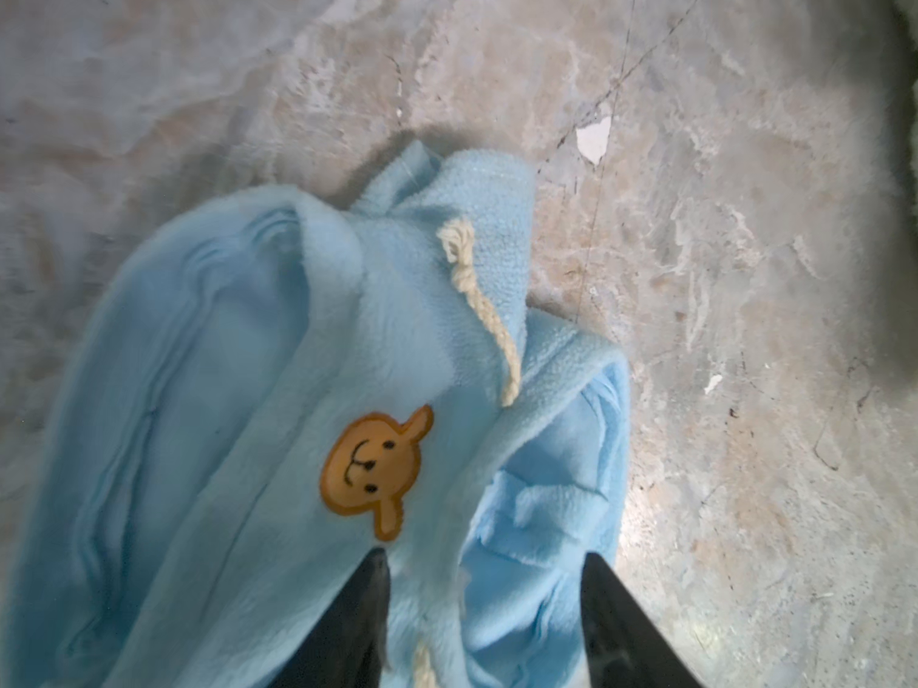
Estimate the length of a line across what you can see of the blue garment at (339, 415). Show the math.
Real size: about 17.4 cm
Opposite edges: (54, 415), (628, 415)
Apparent size = 628 - 54 = 574 px
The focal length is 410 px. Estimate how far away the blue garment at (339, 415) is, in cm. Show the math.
Distance = focal length * real size / apparent size = 410 * 17.4 / 574 = 12.4 cm
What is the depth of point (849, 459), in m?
0.204
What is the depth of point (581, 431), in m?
0.142
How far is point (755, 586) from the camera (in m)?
0.186
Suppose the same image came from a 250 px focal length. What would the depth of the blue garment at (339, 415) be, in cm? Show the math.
Distance = focal length * real size / apparent size = 250 * 17.4 / 574 = 7.6 cm
